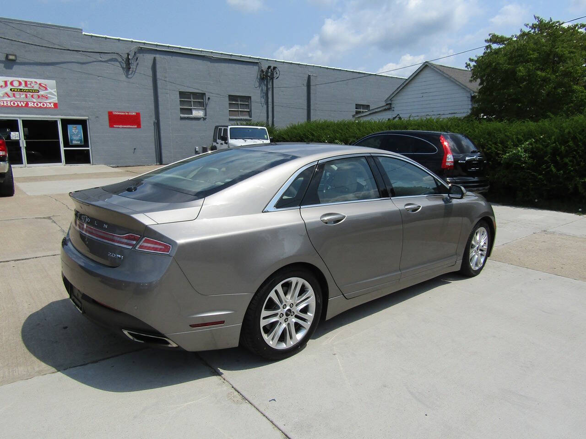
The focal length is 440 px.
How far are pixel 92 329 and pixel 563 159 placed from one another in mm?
9992

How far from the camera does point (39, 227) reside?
7.03 m

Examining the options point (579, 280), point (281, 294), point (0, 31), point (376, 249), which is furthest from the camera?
point (0, 31)

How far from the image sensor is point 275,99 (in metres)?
25.8

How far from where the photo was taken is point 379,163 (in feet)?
13.8

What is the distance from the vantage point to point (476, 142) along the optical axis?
11.1 meters

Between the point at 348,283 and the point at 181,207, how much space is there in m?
1.53

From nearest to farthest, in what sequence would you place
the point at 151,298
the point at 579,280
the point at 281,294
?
the point at 151,298, the point at 281,294, the point at 579,280

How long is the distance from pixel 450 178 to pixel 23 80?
17329 mm

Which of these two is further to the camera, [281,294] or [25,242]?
[25,242]

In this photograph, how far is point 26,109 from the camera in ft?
59.8

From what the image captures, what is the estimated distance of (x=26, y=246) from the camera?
5.94m

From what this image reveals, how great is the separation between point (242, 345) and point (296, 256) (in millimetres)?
751

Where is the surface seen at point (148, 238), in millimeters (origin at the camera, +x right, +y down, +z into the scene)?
(-893, 120, 2736)

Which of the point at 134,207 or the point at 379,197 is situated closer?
the point at 134,207

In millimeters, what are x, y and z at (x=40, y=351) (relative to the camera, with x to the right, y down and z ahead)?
(-1896, 992, 3334)

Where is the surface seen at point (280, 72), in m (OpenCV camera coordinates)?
(-0.70, -8.57, 25.78)

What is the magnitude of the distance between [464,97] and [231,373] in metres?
22.2

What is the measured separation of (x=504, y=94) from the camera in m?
16.8

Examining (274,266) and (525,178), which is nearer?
(274,266)

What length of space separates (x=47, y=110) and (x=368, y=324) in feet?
63.0

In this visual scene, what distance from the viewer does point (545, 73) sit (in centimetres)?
1569

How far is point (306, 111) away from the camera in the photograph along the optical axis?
2742 cm
